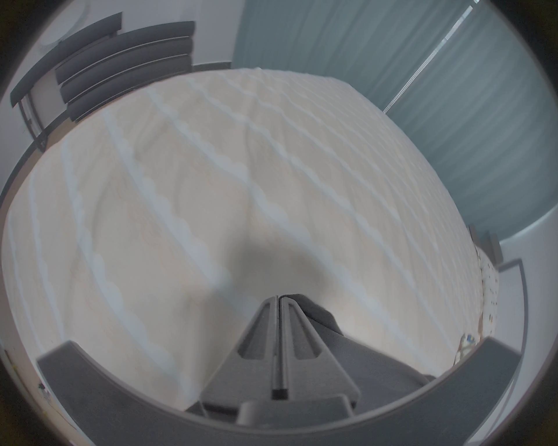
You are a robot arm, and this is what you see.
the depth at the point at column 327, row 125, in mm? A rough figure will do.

~257 mm

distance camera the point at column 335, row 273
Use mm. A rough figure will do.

~136 mm

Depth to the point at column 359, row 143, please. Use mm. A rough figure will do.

~272 mm

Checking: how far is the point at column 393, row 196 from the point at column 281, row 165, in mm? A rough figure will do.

~221 mm

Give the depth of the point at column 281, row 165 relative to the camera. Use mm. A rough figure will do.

~167 mm

